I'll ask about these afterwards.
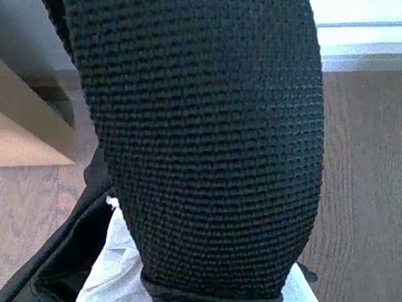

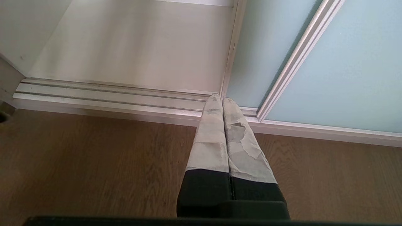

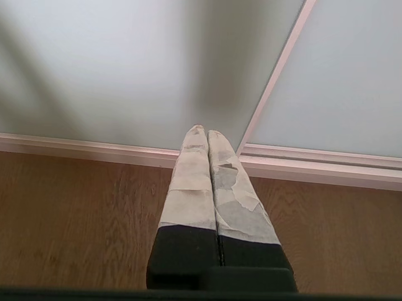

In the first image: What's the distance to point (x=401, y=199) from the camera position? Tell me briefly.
Point (x=401, y=199) sits 0.617 m from the camera.
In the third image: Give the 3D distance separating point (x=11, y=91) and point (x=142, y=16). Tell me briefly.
The distance of point (x=11, y=91) from point (x=142, y=16) is about 0.328 m.
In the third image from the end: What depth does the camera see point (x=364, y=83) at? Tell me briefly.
Point (x=364, y=83) is at a depth of 0.644 m.
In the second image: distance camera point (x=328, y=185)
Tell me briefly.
Seen from the camera, point (x=328, y=185) lies at a depth of 0.677 m.
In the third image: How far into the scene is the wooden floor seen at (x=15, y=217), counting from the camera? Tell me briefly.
The range from the camera to the wooden floor seen at (x=15, y=217) is 0.629 m.
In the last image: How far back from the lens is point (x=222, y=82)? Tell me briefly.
The distance between the lens and point (x=222, y=82) is 0.426 m.
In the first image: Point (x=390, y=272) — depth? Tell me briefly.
Point (x=390, y=272) lies at roughly 0.596 m from the camera.
